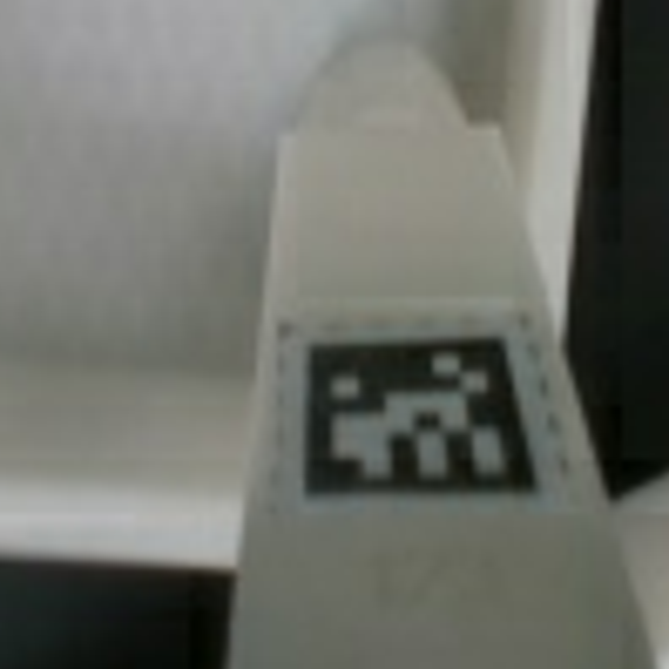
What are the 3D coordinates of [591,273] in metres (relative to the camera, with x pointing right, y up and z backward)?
(0.045, 0.006, -0.187)

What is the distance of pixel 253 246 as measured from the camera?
18.3cm

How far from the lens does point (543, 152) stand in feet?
0.59

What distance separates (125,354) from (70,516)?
1.8 cm

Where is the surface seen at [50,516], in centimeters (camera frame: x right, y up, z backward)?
(-4.9, -1.8, -18.6)

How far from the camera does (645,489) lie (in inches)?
7.66

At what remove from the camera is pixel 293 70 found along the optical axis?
0.18 m

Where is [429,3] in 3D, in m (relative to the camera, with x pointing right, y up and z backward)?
(0.016, 0.031, -0.174)

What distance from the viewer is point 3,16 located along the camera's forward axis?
17.4 centimetres

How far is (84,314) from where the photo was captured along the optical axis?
0.609ft

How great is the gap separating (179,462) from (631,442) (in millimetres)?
82

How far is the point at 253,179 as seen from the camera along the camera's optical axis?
18.0 centimetres

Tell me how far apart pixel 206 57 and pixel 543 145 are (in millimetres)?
57

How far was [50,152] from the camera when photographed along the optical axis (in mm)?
179

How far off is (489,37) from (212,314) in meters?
0.05

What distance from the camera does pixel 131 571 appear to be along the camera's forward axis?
0.20 meters
